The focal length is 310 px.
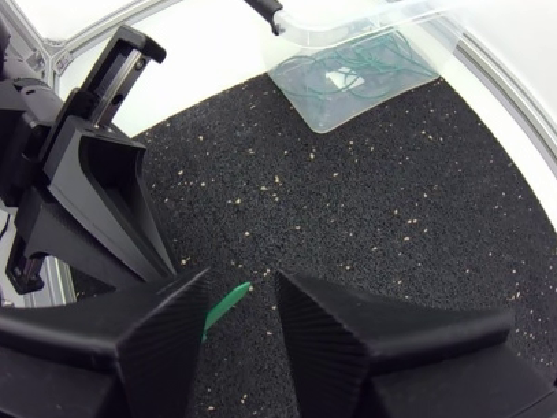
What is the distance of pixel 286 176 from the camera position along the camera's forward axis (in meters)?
0.354

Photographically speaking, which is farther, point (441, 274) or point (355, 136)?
point (355, 136)

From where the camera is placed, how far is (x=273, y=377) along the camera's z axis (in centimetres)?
27.7

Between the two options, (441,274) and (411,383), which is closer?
(411,383)

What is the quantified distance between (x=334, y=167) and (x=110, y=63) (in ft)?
0.906

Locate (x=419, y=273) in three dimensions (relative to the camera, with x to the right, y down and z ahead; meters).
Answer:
(0.150, 0.069, 0.301)

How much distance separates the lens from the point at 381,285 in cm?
30.1

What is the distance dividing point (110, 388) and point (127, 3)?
0.752 m

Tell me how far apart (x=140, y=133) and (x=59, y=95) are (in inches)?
11.17

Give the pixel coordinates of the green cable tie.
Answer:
(227,302)

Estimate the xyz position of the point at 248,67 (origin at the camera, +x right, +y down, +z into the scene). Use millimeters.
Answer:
(-43, -213, 436)

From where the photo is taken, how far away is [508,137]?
0.360 meters

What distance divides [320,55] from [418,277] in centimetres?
23.9

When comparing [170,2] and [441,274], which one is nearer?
[441,274]

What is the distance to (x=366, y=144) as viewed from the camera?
36.0 cm

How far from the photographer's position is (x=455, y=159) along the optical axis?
1.122 ft

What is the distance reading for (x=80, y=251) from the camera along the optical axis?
0.111 m

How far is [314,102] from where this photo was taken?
0.325 metres
